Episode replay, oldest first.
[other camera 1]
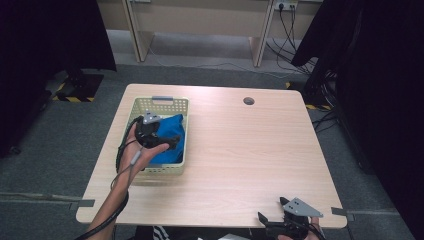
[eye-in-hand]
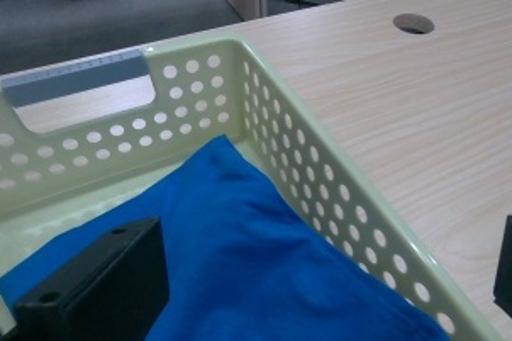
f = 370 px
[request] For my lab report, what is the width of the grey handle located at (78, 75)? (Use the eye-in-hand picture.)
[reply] ~0.6 inches.
